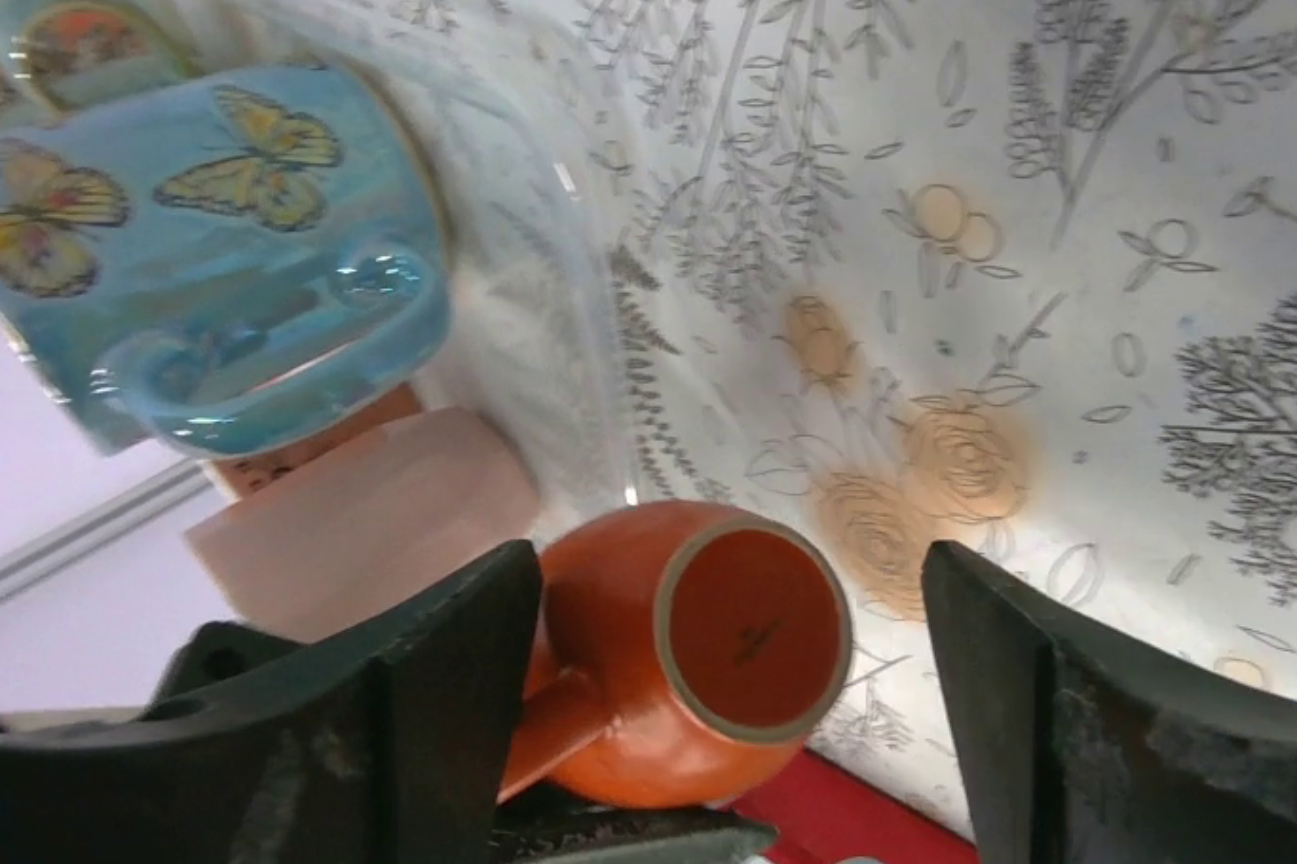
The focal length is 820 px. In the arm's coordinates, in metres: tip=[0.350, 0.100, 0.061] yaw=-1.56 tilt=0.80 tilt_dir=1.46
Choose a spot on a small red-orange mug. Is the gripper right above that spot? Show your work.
Small red-orange mug: at (690, 657)
Going straight down, the gripper lands at: (730, 560)
Gap right in the image: about 0.010 m (measured in the arm's xy plane; from this camera angle, the point appears left of the landing spot)
Gap up in the image: about 0.000 m
Image right, in the arm's axes = (cos(yaw), sin(yaw)) = (cos(-1.56), sin(-1.56)) = (0.011, -1.000)
Image up, in the arm's axes = (-sin(yaw), cos(yaw)) = (1.000, 0.011)
Move = gap right * image right + gap up * image up = 0.010 * (0.011, -1.000) + 0.000 * (1.000, 0.011) = (0.000, -0.010) m
Goal = tip + move = (0.350, 0.100) + (0.000, -0.010) = (0.350, 0.090) m
Distance to move = sqrt(0.000^2 + (-0.010)^2) = 0.010 m
Lined up (within 0.02 m)? 0.010 < 0.02, so yes
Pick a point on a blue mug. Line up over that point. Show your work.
Blue mug: at (192, 240)
Going straight down, the gripper lands at: (730, 560)
Gap right in the image: about -0.166 m
Gap up in the image: about 0.010 m
Image right, in the arm's axes = (cos(yaw), sin(yaw)) = (cos(-1.56), sin(-1.56)) = (0.011, -1.000)
Image up, in the arm's axes = (-sin(yaw), cos(yaw)) = (1.000, 0.011)
Move = gap right * image right + gap up * image up = -0.166 * (0.011, -1.000) + 0.010 * (1.000, 0.011) = (0.008, 0.166) m
Goal = tip + move = (0.350, 0.100) + (0.008, 0.166) = (0.358, 0.266) m
Distance to move = sqrt(0.008^2 + 0.166^2) = 0.166 m
Lined up before the move (within 0.02 m)? 0.166 >= 0.02, so no
